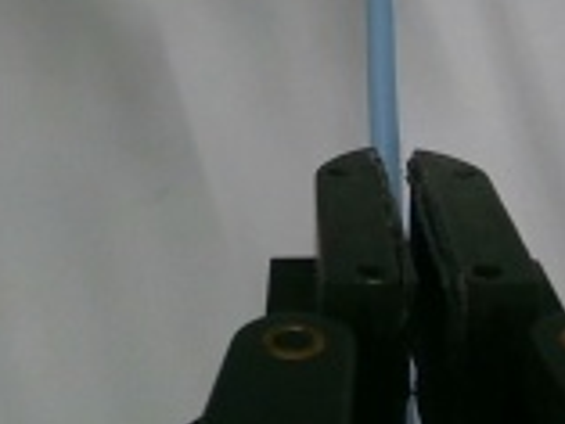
The z-distance from the camera to the spot at pixel [37, 156] is 7.0 inches.
Between the spot at pixel [145, 52] and the spot at pixel [466, 346], the one that lies farther from the camera is the spot at pixel [145, 52].
The estimated depth of the spot at pixel [1, 199] from the camera is 6.9 inches.
The spot at pixel [311, 203] appears at a camera distance of 6.3 inches.
